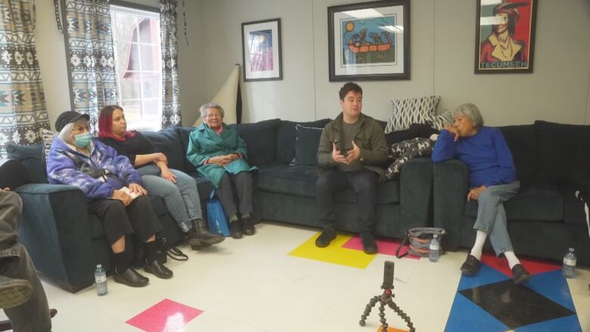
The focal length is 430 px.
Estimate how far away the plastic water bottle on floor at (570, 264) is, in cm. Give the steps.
Edges: (571, 247), (568, 278)
Physical span ~ 18.1 cm
Apparent span = sqrt((571 - 568)**2 + (278 - 247)**2) = 31 px
Distance = focal length * physical span / apparent span = 430 * 18.1 / 31 = 251.1 cm
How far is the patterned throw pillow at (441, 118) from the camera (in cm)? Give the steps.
Edges: (428, 122), (452, 114)
Physical span ~ 21.1 cm
Apparent span = sqrt((452 - 428)**2 + (122 - 114)**2) = 25 px
Distance = focal length * physical span / apparent span = 430 * 21.1 / 25 = 362.9 cm
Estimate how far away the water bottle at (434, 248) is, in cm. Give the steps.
Edges: (435, 234), (434, 262)
Physical span ~ 18.2 cm
Apparent span = sqrt((435 - 434)**2 + (262 - 234)**2) = 28 px
Distance = focal length * physical span / apparent span = 430 * 18.2 / 28 = 279.5 cm
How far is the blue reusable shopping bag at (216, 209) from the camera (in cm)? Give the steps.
Edges: (213, 188), (226, 236)
Physical span ~ 39.5 cm
Apparent span = sqrt((226 - 213)**2 + (236 - 188)**2) = 50 px
Distance = focal length * physical span / apparent span = 430 * 39.5 / 50 = 339.7 cm
